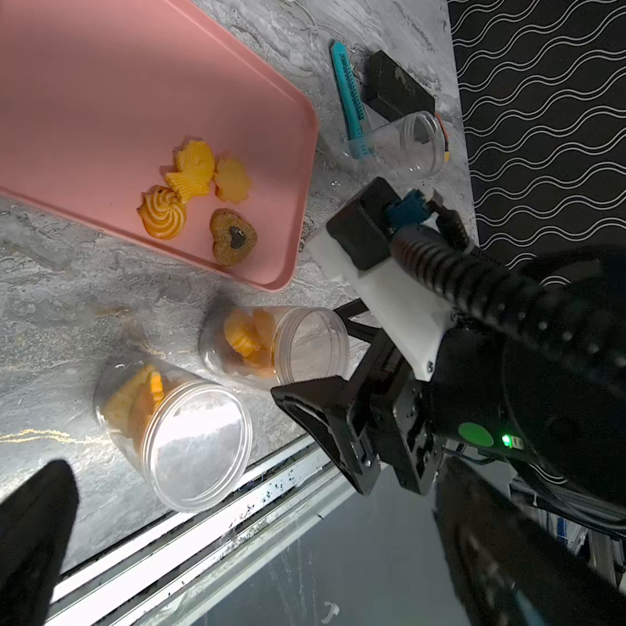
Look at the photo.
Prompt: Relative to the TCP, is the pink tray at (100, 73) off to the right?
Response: No

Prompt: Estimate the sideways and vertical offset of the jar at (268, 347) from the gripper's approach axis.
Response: 0.008 metres to the right; 0.089 metres down

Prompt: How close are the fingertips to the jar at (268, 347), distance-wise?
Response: Around 0.192 metres

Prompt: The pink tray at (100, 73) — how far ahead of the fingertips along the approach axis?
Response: Around 0.272 metres

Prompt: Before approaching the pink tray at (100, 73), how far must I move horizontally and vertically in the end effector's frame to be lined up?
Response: 0.125 metres to the left; 0.084 metres up

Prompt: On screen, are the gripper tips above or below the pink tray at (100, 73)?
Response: Below

